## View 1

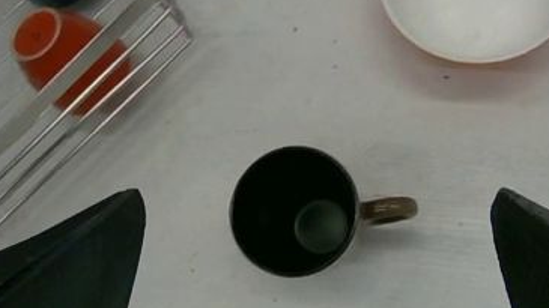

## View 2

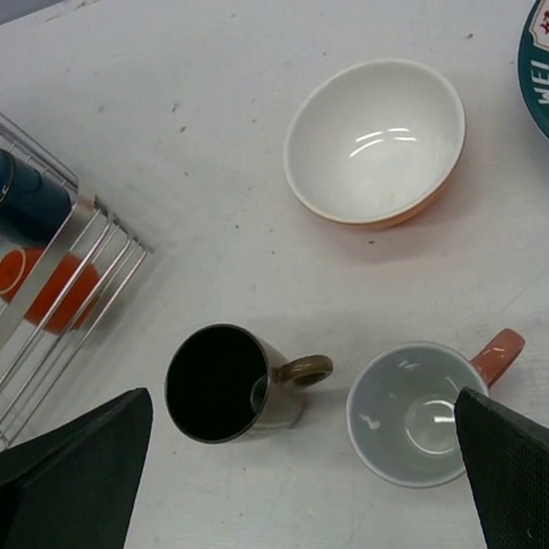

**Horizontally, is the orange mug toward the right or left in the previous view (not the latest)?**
Left

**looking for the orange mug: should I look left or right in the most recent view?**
Left

